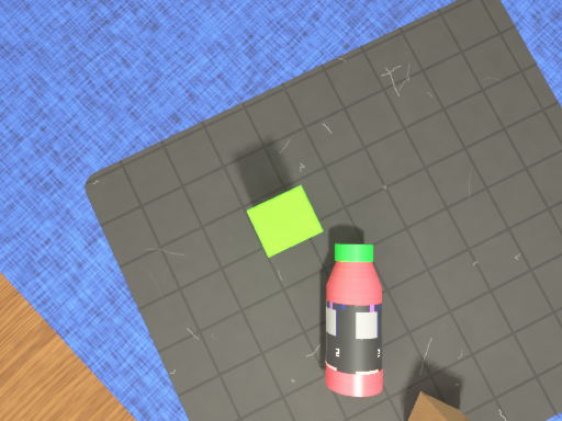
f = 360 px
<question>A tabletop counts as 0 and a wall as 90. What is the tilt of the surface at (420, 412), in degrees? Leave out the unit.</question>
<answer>90</answer>
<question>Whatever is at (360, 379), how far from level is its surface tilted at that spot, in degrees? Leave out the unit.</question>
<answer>2</answer>
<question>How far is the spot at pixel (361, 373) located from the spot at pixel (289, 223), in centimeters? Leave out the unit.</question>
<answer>13.4</answer>
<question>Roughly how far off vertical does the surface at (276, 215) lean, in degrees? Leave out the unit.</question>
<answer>90</answer>
